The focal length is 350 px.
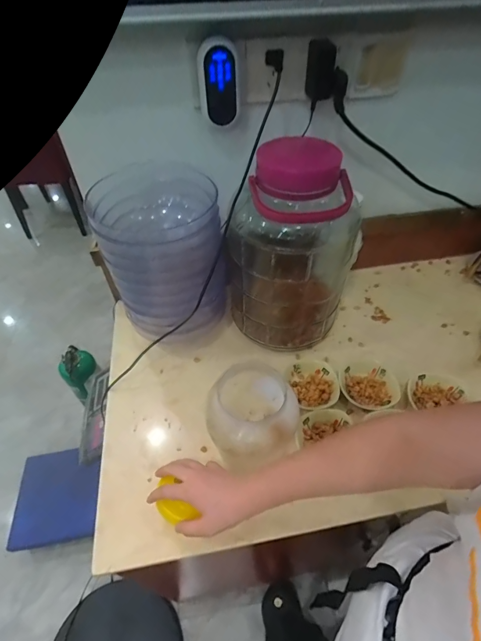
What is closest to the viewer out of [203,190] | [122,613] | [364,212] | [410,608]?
[410,608]

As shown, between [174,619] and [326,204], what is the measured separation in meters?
1.18

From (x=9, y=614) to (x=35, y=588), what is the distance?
0.257ft

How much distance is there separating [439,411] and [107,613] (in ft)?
3.73

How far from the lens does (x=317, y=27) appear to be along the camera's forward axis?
48.9 centimetres

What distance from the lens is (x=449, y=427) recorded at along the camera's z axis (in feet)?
0.98

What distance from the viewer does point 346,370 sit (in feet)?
2.10

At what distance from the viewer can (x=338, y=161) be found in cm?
48.5

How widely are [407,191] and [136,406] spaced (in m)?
0.70

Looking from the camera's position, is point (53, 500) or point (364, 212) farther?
point (53, 500)

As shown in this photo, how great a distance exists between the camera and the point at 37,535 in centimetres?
102.9

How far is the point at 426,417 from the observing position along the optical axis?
0.32 m

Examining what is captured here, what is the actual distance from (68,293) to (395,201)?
148.8 centimetres

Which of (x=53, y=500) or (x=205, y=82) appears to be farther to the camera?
(x=53, y=500)

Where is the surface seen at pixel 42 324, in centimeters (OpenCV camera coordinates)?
(-90.8, 1.7, 158.8)

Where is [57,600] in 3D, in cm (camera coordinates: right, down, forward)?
(-55.9, 85.3, 105.7)

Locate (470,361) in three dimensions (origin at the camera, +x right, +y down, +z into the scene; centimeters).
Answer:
(45.4, 8.1, 68.4)

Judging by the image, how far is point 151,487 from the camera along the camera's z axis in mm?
535

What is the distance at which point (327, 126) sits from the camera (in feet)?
2.00

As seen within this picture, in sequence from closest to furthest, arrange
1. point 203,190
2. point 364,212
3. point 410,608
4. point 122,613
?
point 410,608
point 203,190
point 364,212
point 122,613

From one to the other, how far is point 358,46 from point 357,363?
53.2 centimetres

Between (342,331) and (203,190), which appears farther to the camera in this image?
(342,331)

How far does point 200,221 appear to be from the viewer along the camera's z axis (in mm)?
553
